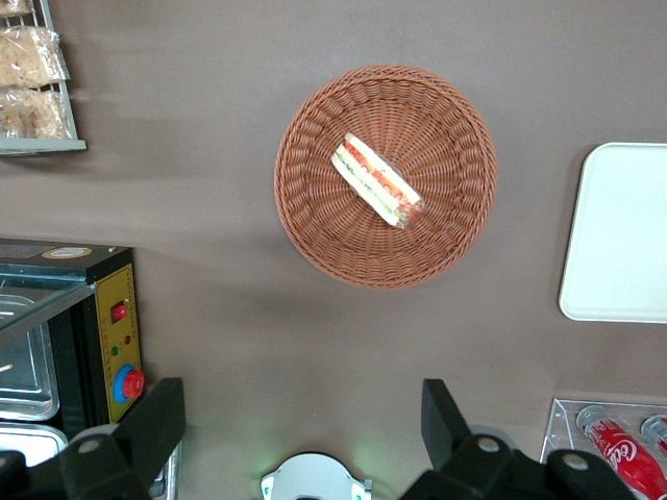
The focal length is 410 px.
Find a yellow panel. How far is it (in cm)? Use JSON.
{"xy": [116, 333], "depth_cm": 59.4}
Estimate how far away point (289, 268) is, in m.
0.633
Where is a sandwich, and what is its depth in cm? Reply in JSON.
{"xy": [377, 180], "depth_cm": 49.7}
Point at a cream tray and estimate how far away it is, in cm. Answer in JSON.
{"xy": [620, 230], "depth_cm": 59.0}
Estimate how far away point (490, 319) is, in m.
0.639
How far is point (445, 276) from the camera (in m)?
0.624
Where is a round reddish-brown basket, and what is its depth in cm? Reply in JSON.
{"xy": [314, 208], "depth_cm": 59.3}
